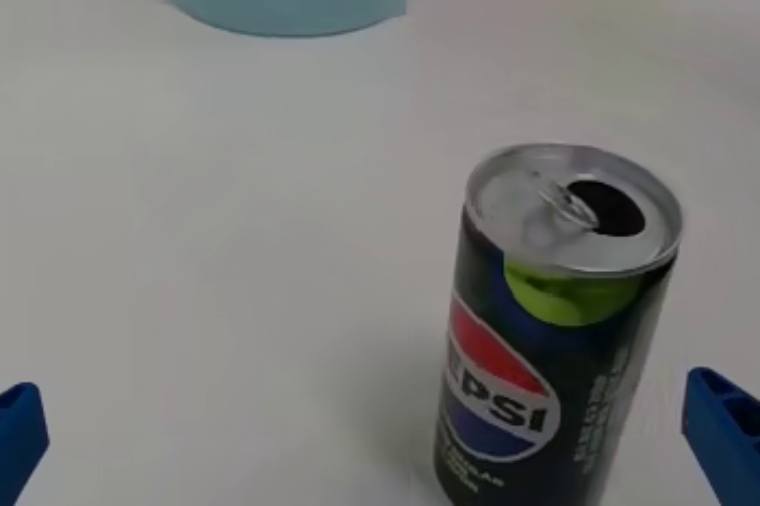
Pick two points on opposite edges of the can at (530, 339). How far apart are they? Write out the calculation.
Real size ≈ 4.8 cm
Endpoints: (449, 327), (644, 357)
Size in the image = sqrt((644 - 449)^2 + (357 - 327)^2) = 197 px
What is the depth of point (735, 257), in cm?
34.3
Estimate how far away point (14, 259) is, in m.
0.333
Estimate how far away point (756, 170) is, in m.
0.397
